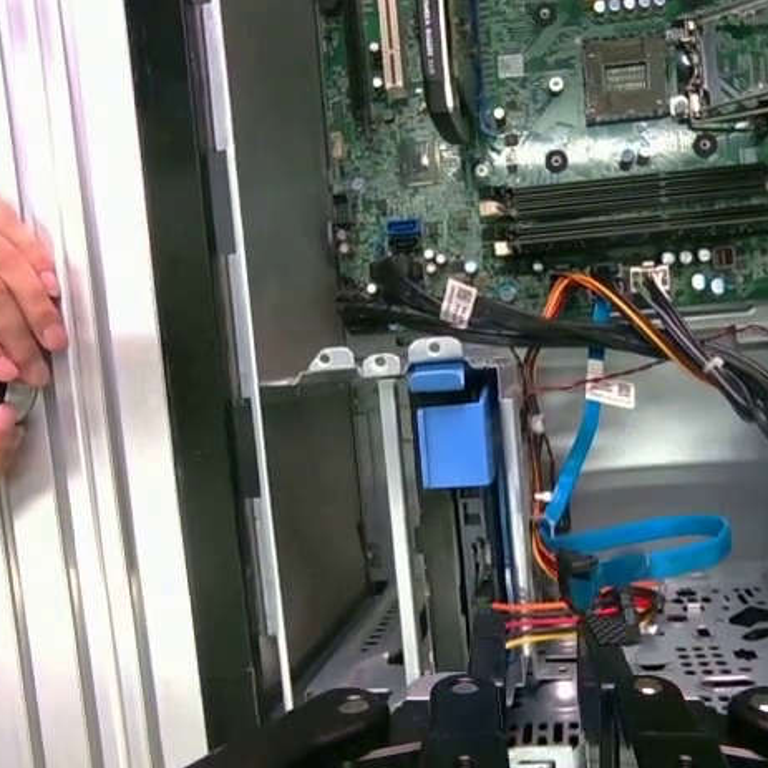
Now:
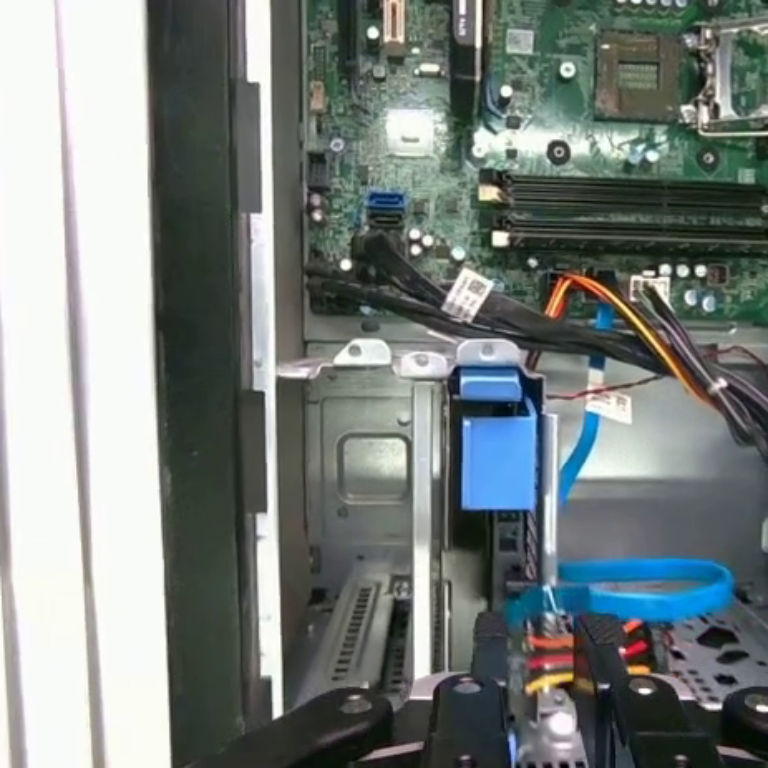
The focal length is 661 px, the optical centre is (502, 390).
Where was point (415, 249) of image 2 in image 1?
[430, 267]
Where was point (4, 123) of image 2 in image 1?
[105, 206]
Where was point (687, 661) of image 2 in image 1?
[711, 638]
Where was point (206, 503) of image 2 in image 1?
[210, 491]
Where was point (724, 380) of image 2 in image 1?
[719, 358]
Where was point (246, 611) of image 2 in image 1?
[250, 579]
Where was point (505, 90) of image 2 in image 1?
[497, 112]
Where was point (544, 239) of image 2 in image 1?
[543, 244]
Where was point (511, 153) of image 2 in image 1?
[512, 168]
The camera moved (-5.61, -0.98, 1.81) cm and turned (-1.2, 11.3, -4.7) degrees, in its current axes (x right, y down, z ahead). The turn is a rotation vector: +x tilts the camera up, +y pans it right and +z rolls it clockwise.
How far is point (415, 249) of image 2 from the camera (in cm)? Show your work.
Match in image 1: (430, 267)
Lens distortion: small
Corrected for the turn = (430, 267) rotated by (1.2, -11.3, 4.7) degrees = (305, 236)
Parallax in x = 305 - 415 = -110 px
Pixels from centre = 305 - 502 = -197 px
Depth = (focal length * move right - pixels from centre * move ahead) / parallax = (661 * (-5.61) - (-197) * 1.81) / (-110) = (-3708.21 - (-356.57)) / (-110) = -3351.64 / (-110) = 30.5 cm
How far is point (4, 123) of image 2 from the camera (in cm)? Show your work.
Match in image 1: (105, 206)
Lens distortion: too large to triangulate
Depth by eye ≈ 31.2 cm
